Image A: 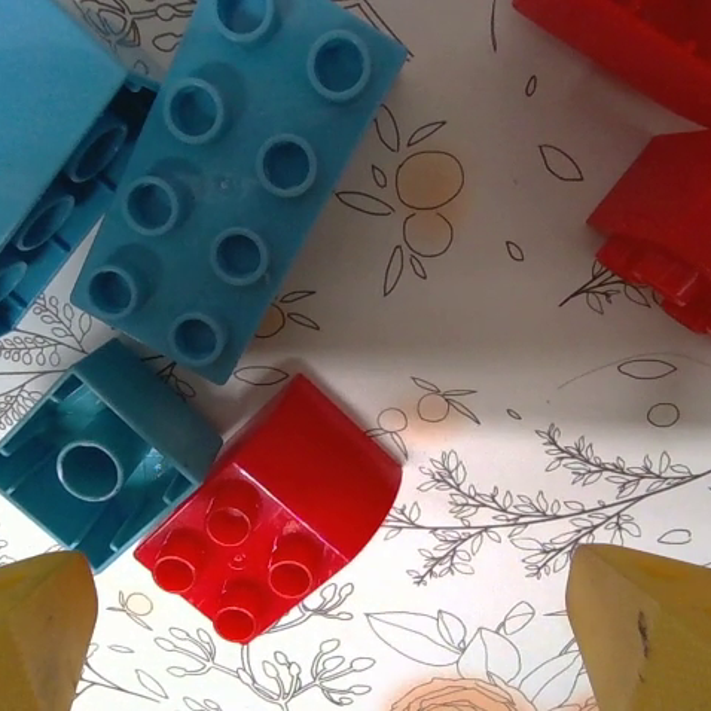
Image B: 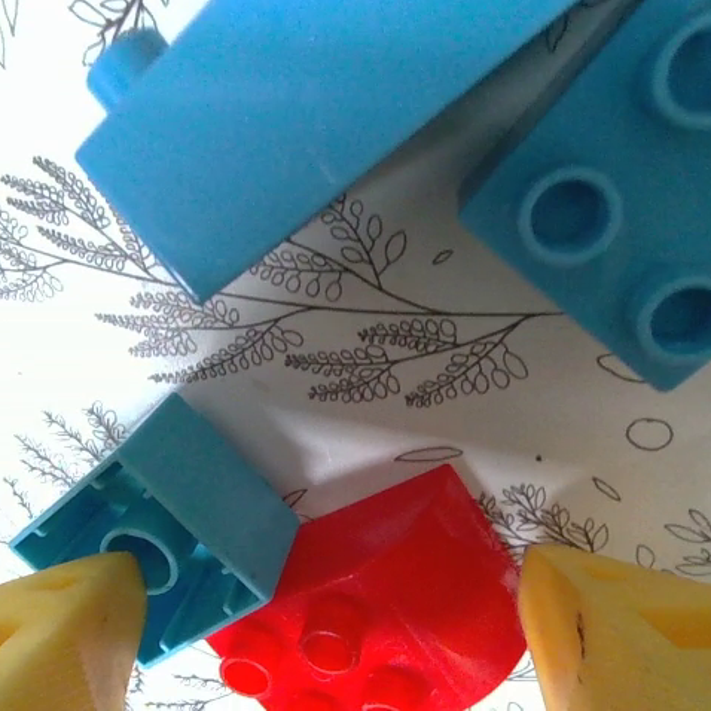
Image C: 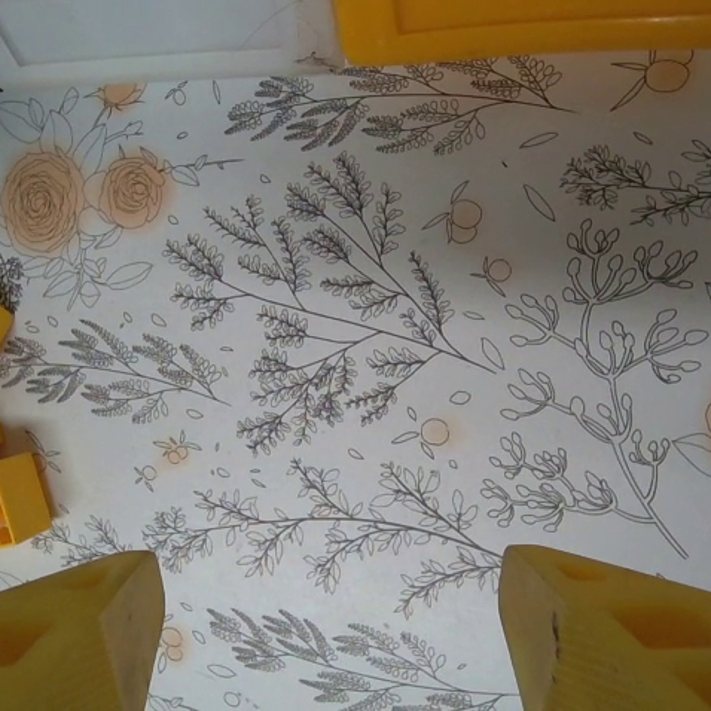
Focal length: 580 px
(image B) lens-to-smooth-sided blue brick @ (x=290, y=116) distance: 1.9 inches.
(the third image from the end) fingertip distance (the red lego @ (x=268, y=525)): 0.9 inches.
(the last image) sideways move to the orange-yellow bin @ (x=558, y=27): Right: 2.2 inches.
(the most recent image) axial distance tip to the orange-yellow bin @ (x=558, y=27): 3.5 inches.
